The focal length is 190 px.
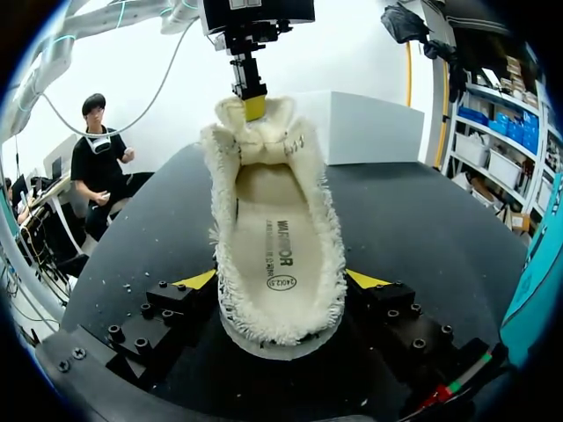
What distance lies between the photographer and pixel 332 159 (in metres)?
0.338

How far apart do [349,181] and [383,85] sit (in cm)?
178.4

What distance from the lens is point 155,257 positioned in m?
0.144

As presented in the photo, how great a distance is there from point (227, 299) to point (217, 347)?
0.040 metres

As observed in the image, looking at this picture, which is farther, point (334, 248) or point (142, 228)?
point (142, 228)

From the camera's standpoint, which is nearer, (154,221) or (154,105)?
(154,221)

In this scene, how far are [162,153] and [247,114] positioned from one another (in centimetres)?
157.8

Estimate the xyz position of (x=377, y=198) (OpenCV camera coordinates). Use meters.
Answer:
(0.128, -0.014, 0.227)

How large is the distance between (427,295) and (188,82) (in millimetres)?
1679

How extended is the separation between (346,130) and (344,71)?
1.463 meters

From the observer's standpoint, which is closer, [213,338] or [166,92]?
[213,338]

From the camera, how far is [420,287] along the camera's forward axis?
0.351ft

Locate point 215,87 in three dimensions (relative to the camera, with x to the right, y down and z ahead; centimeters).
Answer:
(-52.0, -94.9, 116.1)

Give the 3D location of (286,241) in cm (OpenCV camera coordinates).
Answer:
(0.3, 2.3, 12.9)

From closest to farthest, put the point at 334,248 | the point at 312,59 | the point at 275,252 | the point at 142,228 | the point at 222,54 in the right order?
the point at 334,248
the point at 275,252
the point at 142,228
the point at 222,54
the point at 312,59

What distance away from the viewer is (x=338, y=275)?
9.0cm

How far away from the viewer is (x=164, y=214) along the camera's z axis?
0.207 metres

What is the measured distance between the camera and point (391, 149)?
0.356m

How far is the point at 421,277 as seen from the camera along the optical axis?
0.115m

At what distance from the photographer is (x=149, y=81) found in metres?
0.950

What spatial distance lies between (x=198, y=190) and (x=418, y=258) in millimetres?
292

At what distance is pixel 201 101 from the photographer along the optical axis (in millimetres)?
1195

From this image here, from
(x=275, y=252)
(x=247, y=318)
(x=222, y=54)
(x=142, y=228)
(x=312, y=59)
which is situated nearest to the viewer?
(x=247, y=318)
